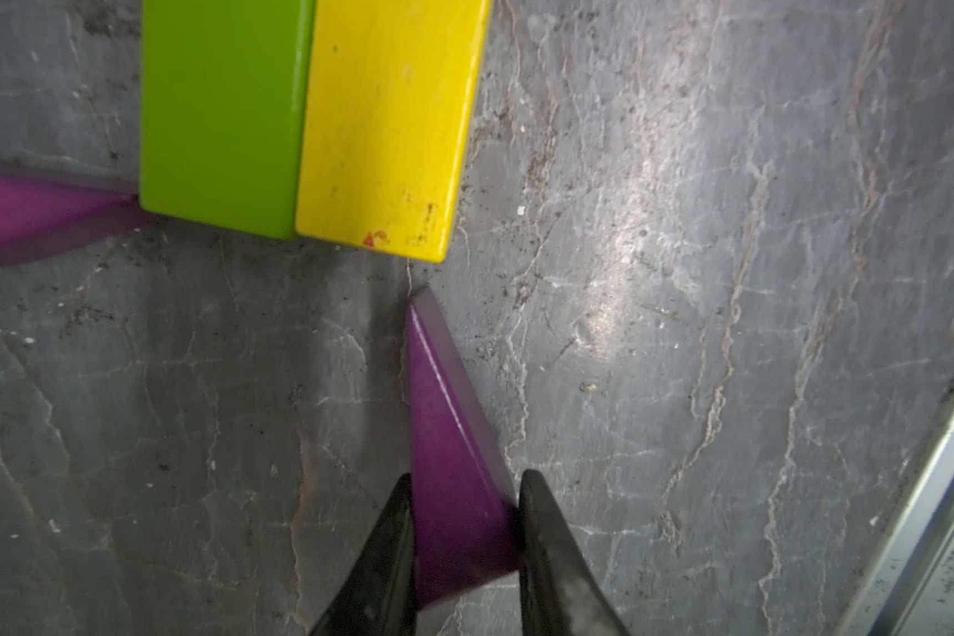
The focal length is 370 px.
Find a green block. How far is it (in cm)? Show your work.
Pixel: (228, 21)
Opposite edges: (142, 90), (304, 103)
Size in the image = √((304 - 142)² + (103 - 90)²) = 163 px
True size ≈ 2.8 cm
Depth = focal length × true size / size in the image = 370 × 2.8 / 163 = 6.4 cm
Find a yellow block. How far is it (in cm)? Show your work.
Pixel: (399, 38)
Opposite edges: (307, 96), (469, 115)
Size in the image = √((469 - 307)² + (115 - 96)²) = 163 px
True size ≈ 2.8 cm
Depth = focal length × true size / size in the image = 370 × 2.8 / 163 = 6.4 cm
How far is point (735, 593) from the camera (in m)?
0.123
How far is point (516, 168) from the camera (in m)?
0.096
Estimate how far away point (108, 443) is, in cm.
11.3
